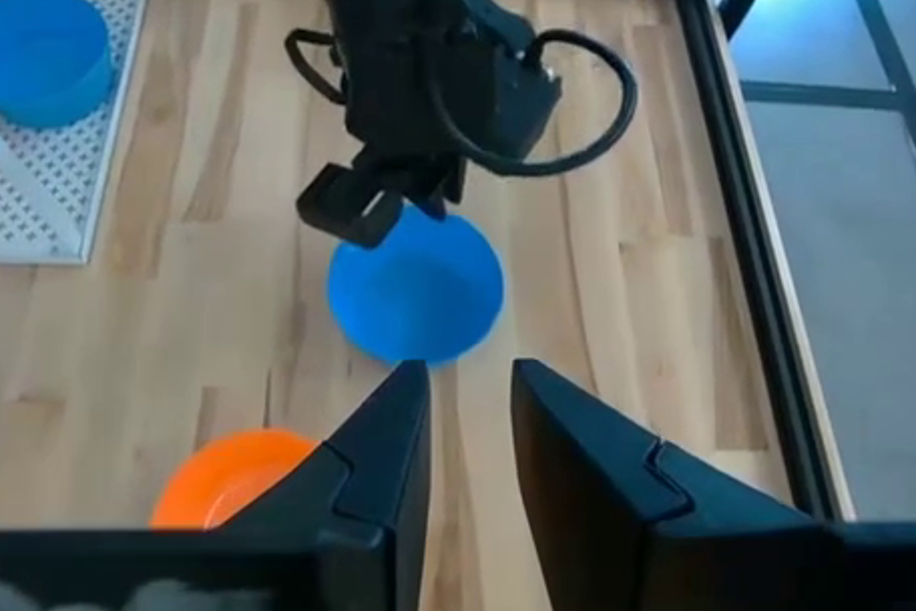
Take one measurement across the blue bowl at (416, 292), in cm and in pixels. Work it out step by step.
Physical span ≈ 12.5 cm
Edges: (343, 334), (489, 242)
Span in pixels = √((489 - 343)² + (334 - 242)²) = 173 px
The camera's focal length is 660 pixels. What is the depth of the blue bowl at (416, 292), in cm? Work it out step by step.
Distance from the camera = focal length · physical span / span in pixels = 660 · 12.5 / 173 = 47.7 cm
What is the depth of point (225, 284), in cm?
48.2
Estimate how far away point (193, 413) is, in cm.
44.0
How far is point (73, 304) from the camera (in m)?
0.466
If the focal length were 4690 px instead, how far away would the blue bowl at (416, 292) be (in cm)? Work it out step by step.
Distance from the camera = focal length · physical span / span in pixels = 4690 · 12.5 / 173 = 338.9 cm
